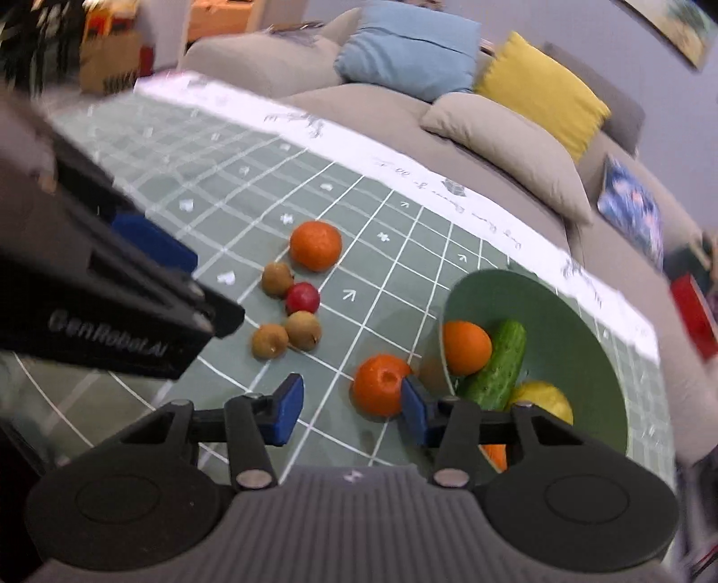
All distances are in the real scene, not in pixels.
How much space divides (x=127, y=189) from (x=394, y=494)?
38.6cm

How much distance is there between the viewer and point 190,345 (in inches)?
3.17

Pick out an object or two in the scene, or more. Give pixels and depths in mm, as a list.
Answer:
- bowl [583, 341]: 261 mm

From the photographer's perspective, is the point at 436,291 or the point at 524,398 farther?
the point at 436,291

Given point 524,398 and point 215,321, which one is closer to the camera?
point 215,321

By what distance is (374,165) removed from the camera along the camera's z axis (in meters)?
0.495

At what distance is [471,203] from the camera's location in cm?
52.1

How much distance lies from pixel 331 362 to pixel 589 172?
47.78 inches

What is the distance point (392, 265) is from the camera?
0.346 meters

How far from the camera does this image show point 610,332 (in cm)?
43.4

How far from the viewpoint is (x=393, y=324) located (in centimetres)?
29.6

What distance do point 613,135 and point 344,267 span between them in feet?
4.276

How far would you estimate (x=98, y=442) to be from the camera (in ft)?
0.500

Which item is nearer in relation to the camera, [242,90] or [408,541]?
[408,541]

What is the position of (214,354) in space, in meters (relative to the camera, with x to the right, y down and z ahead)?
(-0.100, 0.037, 0.223)

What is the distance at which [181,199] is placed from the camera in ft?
1.013

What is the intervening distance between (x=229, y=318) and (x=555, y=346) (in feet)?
0.935

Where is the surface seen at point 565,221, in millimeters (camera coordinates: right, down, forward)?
(531, -203, 714)
